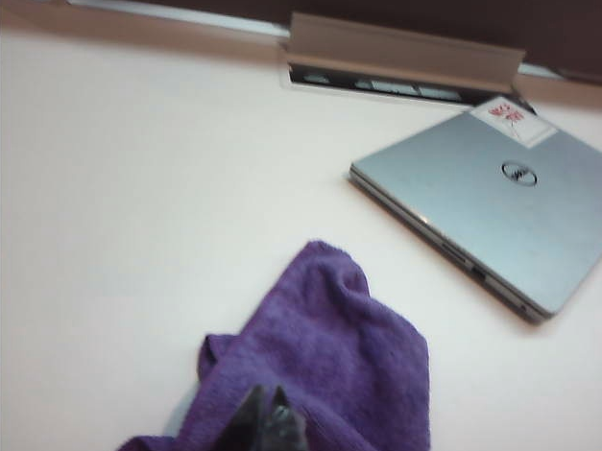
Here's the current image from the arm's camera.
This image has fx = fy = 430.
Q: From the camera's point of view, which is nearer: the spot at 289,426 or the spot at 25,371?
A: The spot at 289,426.
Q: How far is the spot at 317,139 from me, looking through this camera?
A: 0.495m.
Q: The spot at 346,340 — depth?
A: 0.306m.
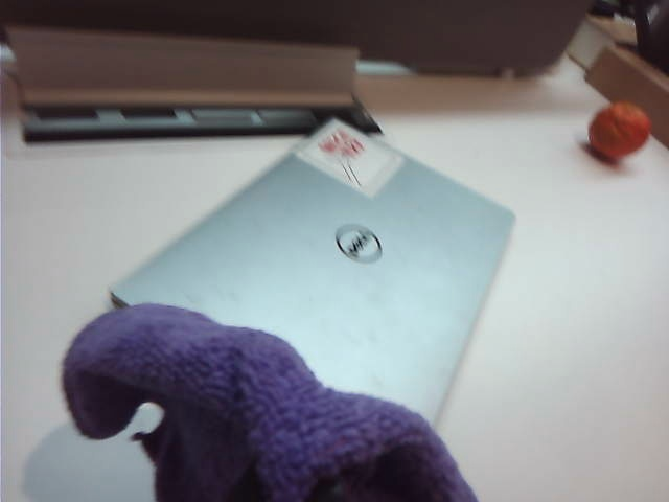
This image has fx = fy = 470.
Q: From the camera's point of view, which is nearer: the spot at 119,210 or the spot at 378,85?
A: The spot at 119,210.
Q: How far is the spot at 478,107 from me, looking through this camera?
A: 0.708m.
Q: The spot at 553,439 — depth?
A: 0.351m.
